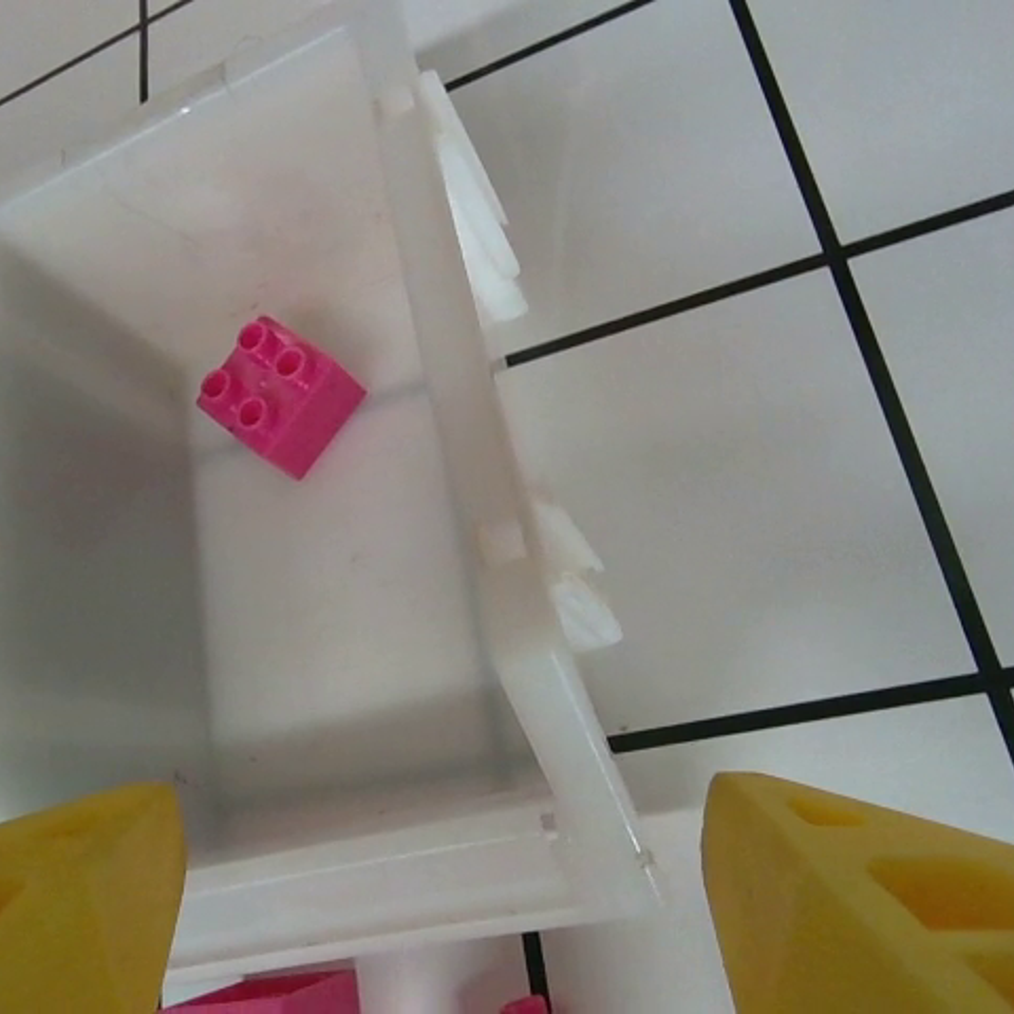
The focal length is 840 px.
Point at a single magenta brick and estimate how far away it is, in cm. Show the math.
Location: (279, 396)
Endpoints: (228, 356), (335, 436)
Apparent size = √((335 − 228)² + (436 − 356)²) = 134 px
Real size ≈ 3.7 cm
Distance = focal length × real size ÷ apparent size = 840 × 3.7 ÷ 134 = 23.2 cm
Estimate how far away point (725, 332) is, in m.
0.20
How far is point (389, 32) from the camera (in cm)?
16.7
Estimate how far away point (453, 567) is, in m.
0.21
